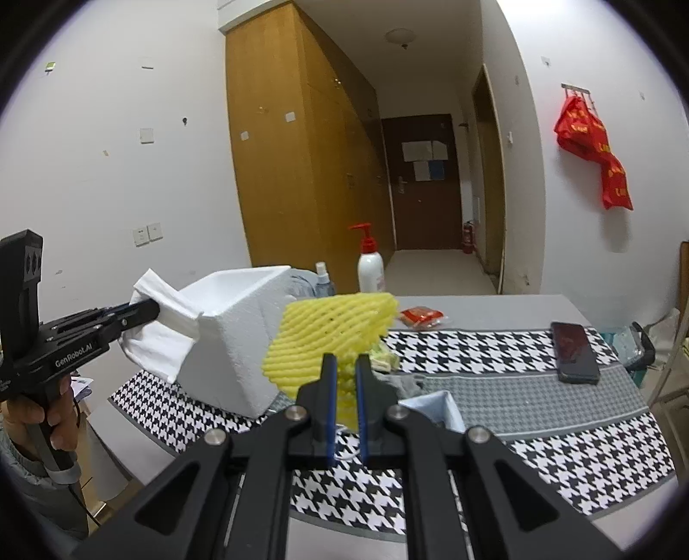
measured depth of the red packet located at <422, 316> (cm) = 48
measured distance the surface at <363, 155> to the small spray bottle located at <322, 280> (cm) = 241
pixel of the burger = not visible
the surface at <433, 390> to the surface at <212, 165> dist (cm) = 170
